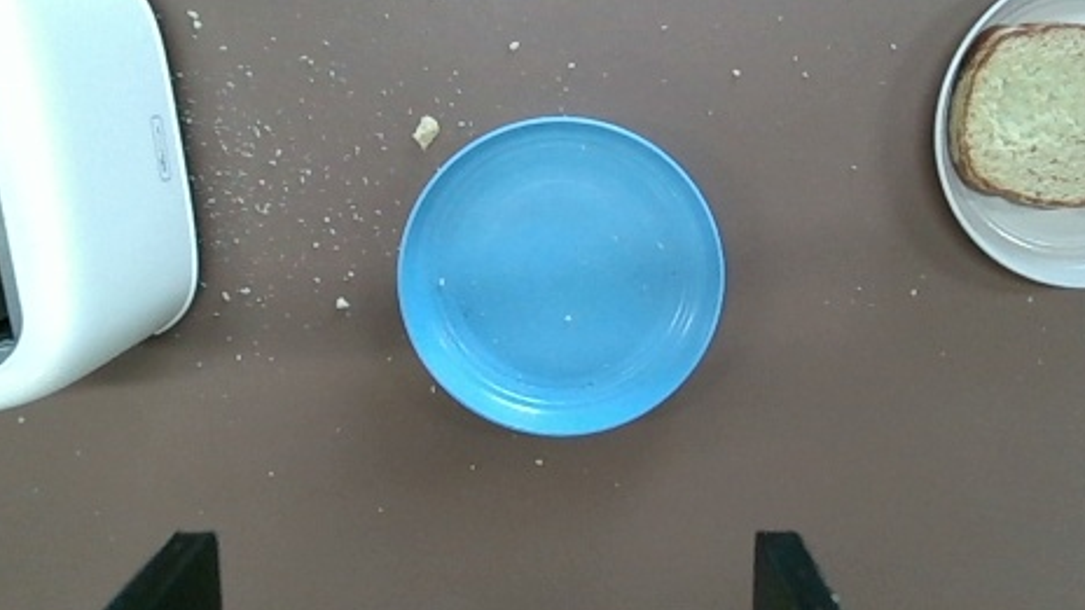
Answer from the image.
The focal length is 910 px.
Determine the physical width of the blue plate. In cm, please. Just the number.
19.8
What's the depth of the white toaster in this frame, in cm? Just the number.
39.7
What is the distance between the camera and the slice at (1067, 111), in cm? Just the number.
54.1
